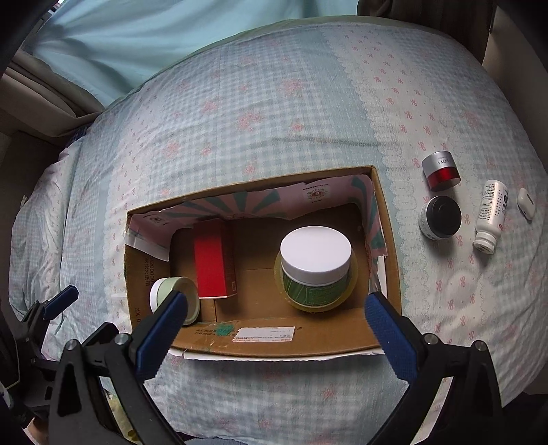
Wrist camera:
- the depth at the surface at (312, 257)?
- 18.6 centimeters
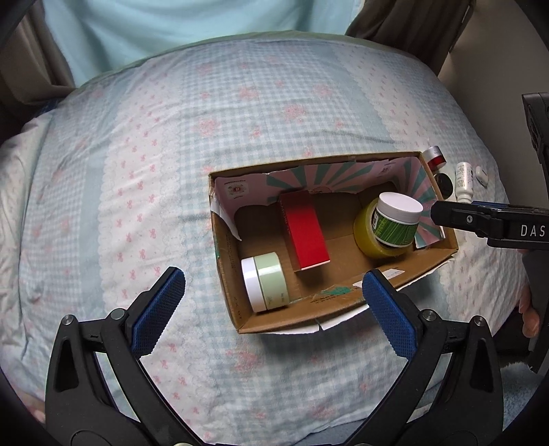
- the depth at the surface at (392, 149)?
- 37.7 centimeters
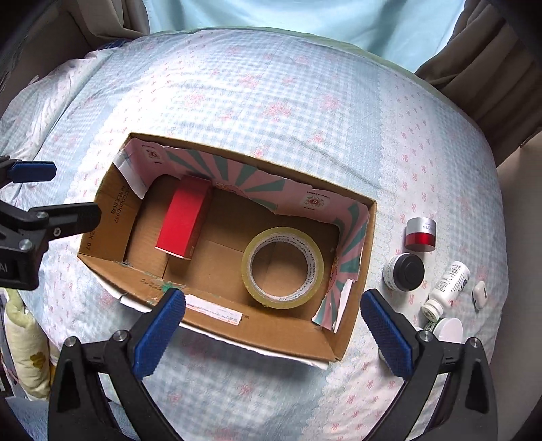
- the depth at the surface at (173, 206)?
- 24.0 centimeters
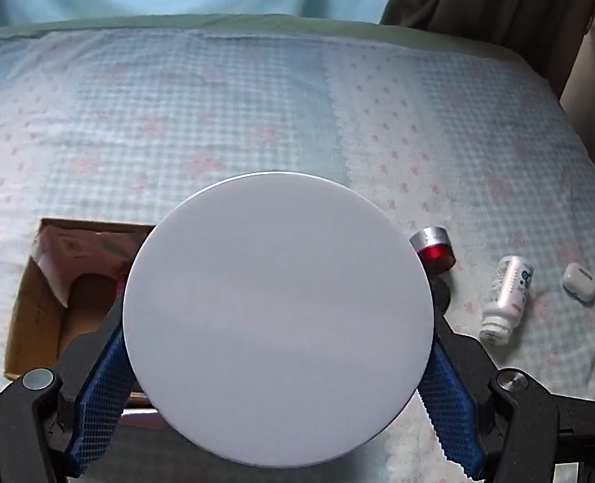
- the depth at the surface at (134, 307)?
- 8.7 centimeters
